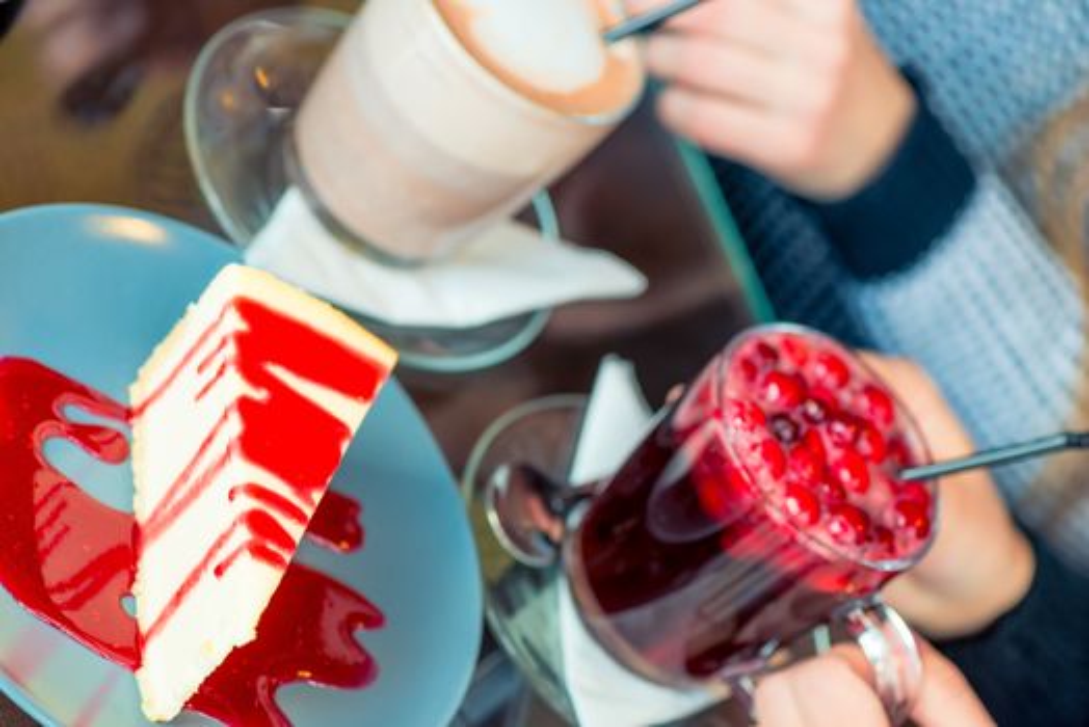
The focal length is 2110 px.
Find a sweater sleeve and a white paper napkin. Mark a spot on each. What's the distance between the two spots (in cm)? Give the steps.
Sweater sleeve: at (902, 200), depth ≈ 71.3 cm
White paper napkin: at (441, 285), depth ≈ 60.9 cm
Gap in the image plane ≈ 15.4 cm
Depth gap = 71.3 - 60.9 = 10.4 cm
Straight-line distance = √(gap in the image plane² + depth gap²) = √(15.4² + 10.4²) = 18.6 cm
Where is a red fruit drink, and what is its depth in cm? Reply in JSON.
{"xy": [751, 509], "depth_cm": 55.1}
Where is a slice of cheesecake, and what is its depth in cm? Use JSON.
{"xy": [235, 466], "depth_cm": 51.1}
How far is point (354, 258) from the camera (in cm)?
59.3
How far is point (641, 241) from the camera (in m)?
0.66
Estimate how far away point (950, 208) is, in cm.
72.8
